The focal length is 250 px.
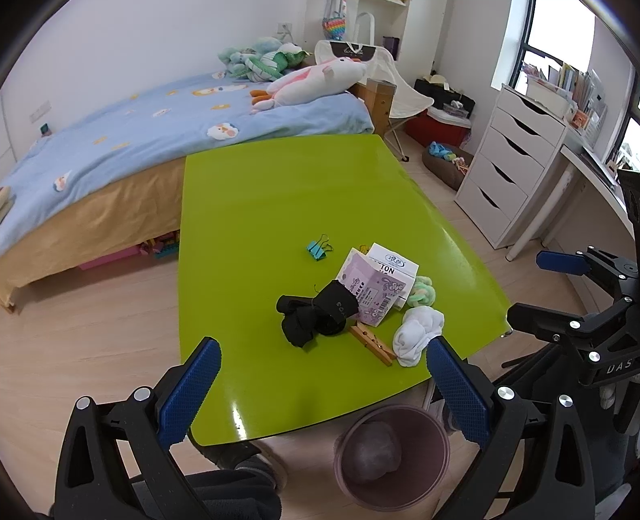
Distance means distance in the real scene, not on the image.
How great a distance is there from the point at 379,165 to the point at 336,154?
0.324 ft

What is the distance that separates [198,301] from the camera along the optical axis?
283 mm

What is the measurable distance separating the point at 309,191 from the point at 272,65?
3.272ft

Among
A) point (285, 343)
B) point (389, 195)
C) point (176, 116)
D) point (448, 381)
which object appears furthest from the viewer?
point (176, 116)

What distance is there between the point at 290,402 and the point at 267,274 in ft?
0.523

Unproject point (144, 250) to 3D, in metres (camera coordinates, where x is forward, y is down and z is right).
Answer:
(0.771, -0.044, -0.665)

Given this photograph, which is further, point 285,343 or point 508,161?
point 508,161

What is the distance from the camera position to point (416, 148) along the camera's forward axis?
59.52 inches

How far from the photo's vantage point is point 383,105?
57.9cm

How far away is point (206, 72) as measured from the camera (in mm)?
1105

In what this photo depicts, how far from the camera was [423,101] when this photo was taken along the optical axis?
43.03 inches

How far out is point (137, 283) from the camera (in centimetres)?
70.7

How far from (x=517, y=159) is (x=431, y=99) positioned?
62.5 cm

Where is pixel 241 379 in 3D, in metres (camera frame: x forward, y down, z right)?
(0.225, 0.121, -0.081)

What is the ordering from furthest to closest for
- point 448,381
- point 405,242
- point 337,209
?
point 337,209 > point 405,242 > point 448,381

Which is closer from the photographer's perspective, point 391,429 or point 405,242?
point 405,242

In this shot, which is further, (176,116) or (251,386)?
(176,116)

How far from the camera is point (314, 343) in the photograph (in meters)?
0.257

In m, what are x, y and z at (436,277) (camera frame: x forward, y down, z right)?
(0.329, 0.024, 0.166)

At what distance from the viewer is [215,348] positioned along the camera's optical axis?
0.101 metres

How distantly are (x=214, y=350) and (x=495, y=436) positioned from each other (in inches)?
4.45

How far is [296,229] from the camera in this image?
1.199 feet

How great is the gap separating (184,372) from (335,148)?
1.852ft
